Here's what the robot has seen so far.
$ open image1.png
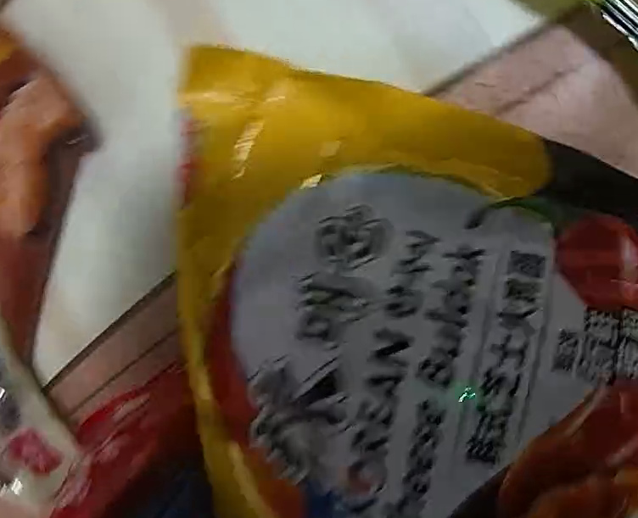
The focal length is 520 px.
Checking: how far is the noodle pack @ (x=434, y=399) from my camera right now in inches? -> 3.3
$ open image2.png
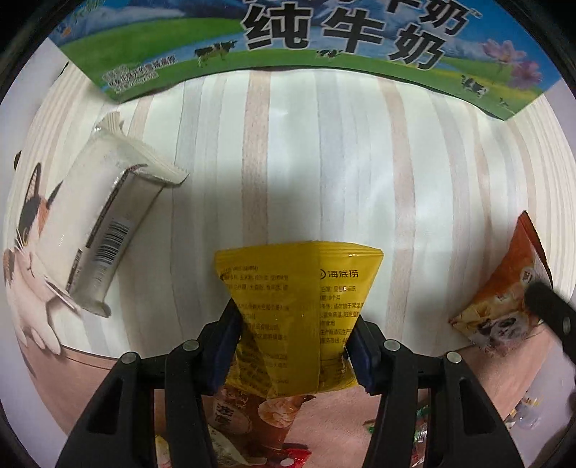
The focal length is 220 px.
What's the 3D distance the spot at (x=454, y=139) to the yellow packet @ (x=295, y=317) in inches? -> 6.3
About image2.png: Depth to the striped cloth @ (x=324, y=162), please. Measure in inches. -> 4.5
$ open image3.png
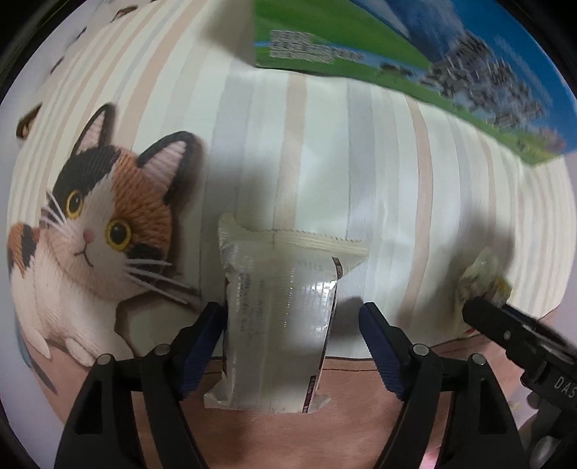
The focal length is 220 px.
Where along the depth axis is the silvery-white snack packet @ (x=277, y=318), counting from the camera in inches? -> 3.3
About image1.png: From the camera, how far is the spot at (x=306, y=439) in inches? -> 3.6
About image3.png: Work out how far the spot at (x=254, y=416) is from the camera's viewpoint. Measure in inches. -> 4.5
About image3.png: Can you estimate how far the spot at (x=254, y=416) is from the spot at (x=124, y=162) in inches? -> 6.7
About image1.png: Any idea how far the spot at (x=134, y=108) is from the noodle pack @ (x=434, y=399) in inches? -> 3.9
